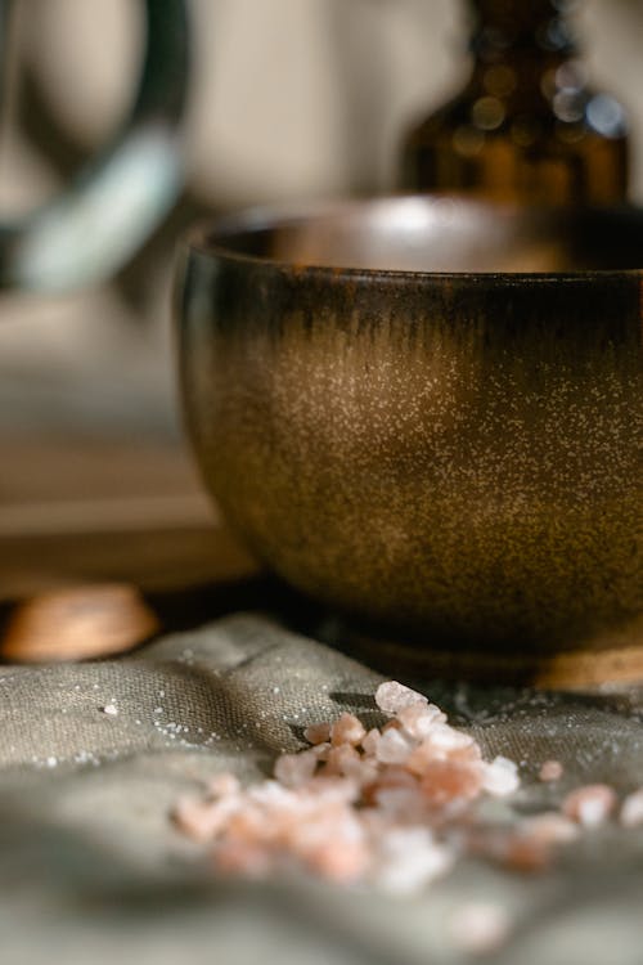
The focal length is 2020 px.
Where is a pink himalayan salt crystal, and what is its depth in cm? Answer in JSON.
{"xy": [410, 860], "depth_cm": 31.2}
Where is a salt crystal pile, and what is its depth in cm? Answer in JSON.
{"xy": [387, 808], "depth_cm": 33.2}
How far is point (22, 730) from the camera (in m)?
0.36
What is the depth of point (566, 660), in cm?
39.7
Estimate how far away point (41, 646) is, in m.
0.43
